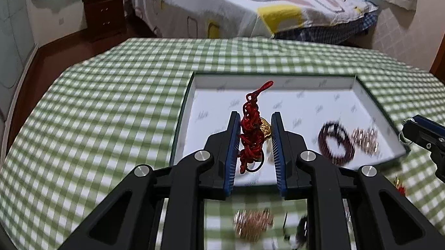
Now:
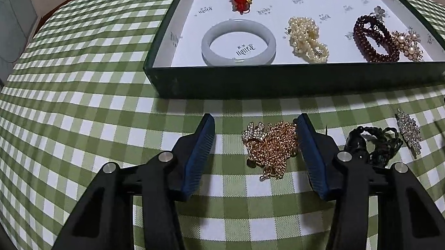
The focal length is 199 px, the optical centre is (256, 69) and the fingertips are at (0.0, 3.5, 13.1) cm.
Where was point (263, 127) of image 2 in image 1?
[245, 213]
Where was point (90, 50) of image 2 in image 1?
[109, 138]
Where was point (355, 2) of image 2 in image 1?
[327, 100]
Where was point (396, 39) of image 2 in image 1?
[356, 137]
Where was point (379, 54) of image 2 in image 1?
[335, 157]
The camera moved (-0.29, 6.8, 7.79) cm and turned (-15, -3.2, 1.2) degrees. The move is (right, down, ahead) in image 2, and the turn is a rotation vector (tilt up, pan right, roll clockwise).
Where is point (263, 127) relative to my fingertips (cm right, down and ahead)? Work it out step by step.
Same point in image 1: (245, 213)
Lens distortion: too large to triangulate
Depth ≈ 13.0 cm
Right of the camera = (x - centre x) · depth / focal length = (263 - 256) · 13.0 / 199 = 0.5 cm
Down from the camera = (y - centre y) · depth / focal length = (127 - 69) · 13.0 / 199 = 3.8 cm
From the fingertips = (right, down, depth) - fingertips = (0.5, 3.8, 13.0) - (0.0, 3.5, 13.1) = (0.5, 0.3, -0.1) cm
Would closing now pinch that exact spot? yes
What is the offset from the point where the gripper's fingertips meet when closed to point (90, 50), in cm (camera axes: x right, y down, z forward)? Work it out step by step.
Same point in image 1: (109, 138)
Lens distortion: too large to triangulate
Depth ≈ 18.1 cm
Right of the camera ≈ -20.5 cm
Down from the camera ≈ -2.3 cm
From the fingertips = (right, down, depth) - fingertips = (-20.5, -2.3, 18.1) - (0.0, 3.5, 13.1) = (-20.5, -5.8, 5.0) cm
Would closing now pinch that exact spot? no
